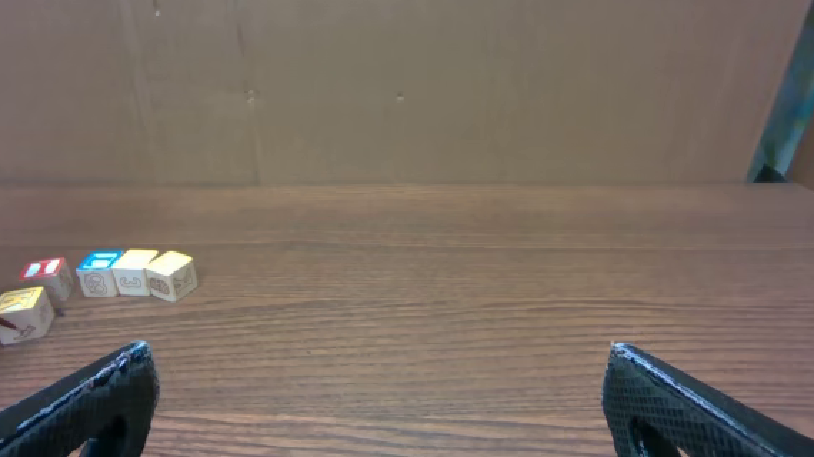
Input: How far is the pale block at (129, 272) in front of your fingers, counting only the gripper's forward direction in meters? No need to be exact.
Output: 0.27 m.
Input: gap between jaw tips and the wooden block at (24, 312) in meters? No need to be exact.
Output: 0.38 m.
Input: Which direction and how far sideways to align the fingertips with the pale block at (129, 272) in meters? No need to be exact.
Output: Left 0.22 m.
